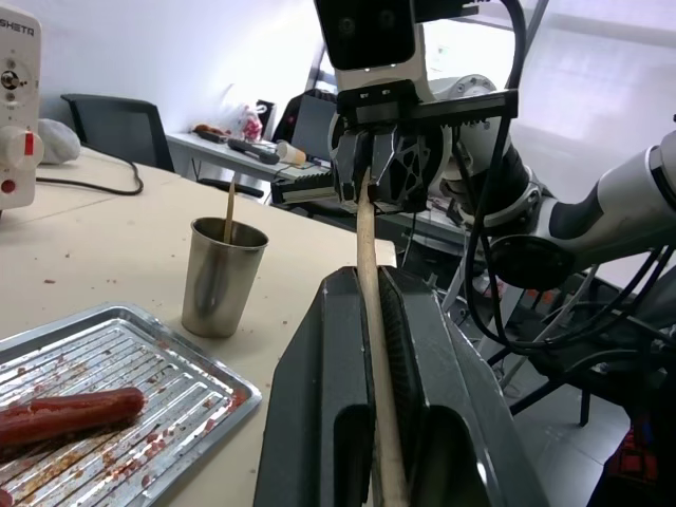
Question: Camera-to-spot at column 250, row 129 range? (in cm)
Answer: The depth is 176.3 centimetres.

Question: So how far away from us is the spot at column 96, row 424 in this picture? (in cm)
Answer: Roughly 22.2 centimetres from the viewpoint.

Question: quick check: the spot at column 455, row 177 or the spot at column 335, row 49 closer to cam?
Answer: Closer: the spot at column 335, row 49

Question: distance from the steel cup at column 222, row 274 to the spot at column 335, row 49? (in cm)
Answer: They're about 19.3 centimetres apart.

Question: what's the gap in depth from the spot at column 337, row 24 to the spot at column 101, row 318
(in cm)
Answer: 12.0 centimetres more distance.

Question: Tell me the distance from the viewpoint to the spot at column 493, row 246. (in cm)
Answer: The depth is 36.8 centimetres.

